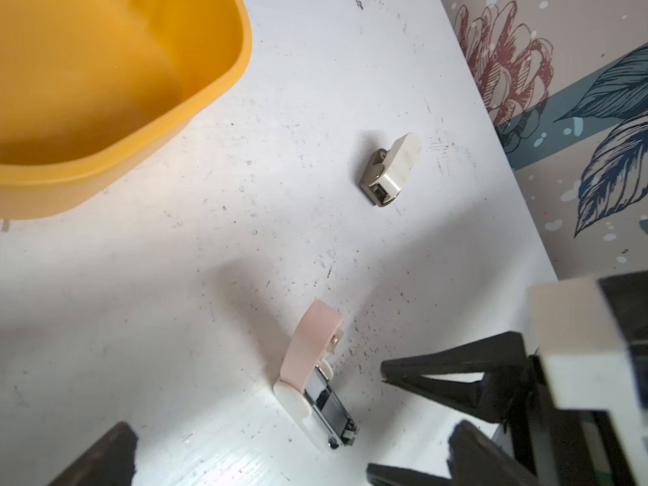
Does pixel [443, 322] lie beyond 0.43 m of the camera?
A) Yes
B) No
B) No
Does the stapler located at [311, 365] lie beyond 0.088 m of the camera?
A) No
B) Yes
B) Yes
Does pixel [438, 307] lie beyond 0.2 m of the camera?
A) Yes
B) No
A) Yes
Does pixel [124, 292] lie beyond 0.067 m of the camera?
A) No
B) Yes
B) Yes
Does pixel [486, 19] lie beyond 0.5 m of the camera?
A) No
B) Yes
B) Yes
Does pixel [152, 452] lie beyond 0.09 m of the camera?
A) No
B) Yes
B) Yes
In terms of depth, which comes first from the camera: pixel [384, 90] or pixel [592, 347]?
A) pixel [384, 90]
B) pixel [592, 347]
B) pixel [592, 347]
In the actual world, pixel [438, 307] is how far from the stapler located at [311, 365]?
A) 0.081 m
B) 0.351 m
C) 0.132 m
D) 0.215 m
D) 0.215 m
